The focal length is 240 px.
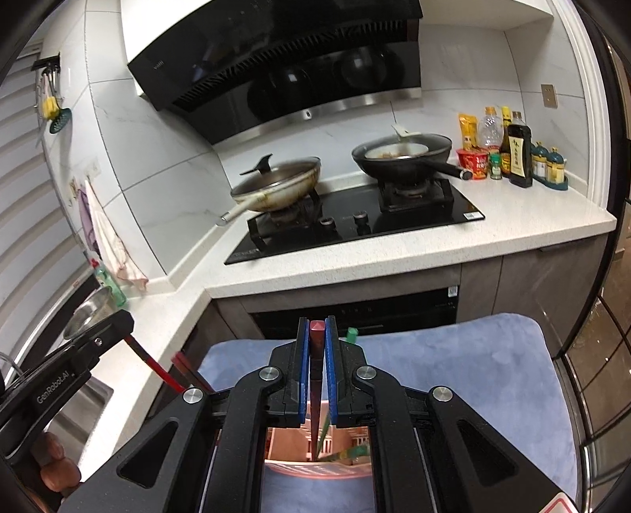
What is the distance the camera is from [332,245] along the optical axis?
0.634 meters

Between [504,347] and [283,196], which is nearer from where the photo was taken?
[504,347]

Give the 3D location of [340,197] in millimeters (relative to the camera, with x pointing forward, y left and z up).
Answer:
(925, -96, 228)

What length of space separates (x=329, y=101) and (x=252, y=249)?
0.604 meters

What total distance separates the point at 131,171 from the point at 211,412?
78.7 centimetres

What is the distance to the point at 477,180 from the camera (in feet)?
2.434

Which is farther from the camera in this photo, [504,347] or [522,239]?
[522,239]

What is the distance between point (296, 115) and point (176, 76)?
0.478 metres

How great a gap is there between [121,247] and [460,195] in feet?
3.576

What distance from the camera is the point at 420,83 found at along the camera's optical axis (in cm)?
73.4

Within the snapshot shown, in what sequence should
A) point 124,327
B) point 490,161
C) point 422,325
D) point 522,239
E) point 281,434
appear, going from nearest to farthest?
point 124,327
point 281,434
point 522,239
point 422,325
point 490,161

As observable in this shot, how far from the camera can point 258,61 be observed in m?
0.591

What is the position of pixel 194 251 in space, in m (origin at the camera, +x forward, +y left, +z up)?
(0.800, 0.428, 0.022)

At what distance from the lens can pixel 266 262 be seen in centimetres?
66.4

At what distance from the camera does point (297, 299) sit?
24.78 inches

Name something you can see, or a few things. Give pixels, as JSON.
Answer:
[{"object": "dark red chopstick", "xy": [315, 379]}]

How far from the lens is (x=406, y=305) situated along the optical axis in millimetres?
596

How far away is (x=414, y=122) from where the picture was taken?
0.832m
